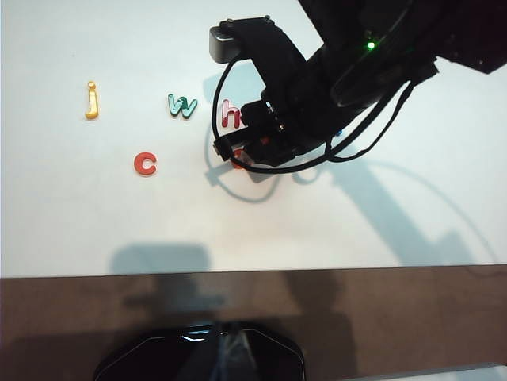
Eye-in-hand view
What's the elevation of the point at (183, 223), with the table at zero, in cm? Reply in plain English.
Measured up from the table, the point at (183, 223) is at 0.0 cm.

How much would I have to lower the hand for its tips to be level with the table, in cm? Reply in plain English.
The fingertips are 28.0 cm off the table.

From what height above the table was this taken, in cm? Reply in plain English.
The lens's height over the table is 38.1 cm.

